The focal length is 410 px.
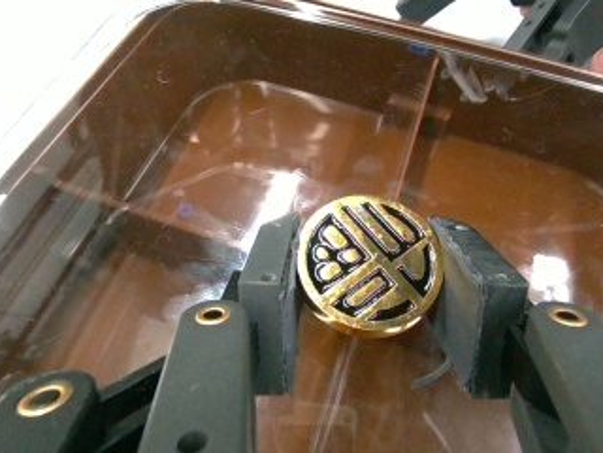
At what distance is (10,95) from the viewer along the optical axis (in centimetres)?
24.1

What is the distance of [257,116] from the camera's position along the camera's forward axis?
0.231m

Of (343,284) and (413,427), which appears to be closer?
(343,284)

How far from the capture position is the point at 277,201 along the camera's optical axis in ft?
0.673

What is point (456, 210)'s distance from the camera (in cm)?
20.2

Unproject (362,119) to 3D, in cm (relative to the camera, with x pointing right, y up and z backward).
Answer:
(3.5, 6.0, -22.9)

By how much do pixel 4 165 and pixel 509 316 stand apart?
161 millimetres

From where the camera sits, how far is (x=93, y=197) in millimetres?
182

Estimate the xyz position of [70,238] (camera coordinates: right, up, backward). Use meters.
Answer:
(-0.095, -0.005, -0.176)

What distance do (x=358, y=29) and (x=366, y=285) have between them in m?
0.145

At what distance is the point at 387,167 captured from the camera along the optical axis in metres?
0.215

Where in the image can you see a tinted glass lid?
(211, 170)

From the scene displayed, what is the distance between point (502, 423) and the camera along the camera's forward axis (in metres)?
0.157

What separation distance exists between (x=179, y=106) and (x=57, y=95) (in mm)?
69

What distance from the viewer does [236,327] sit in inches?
2.64

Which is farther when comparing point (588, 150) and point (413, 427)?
point (588, 150)

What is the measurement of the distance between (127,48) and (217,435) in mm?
172

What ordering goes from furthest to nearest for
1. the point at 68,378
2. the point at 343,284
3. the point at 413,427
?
the point at 413,427
the point at 343,284
the point at 68,378
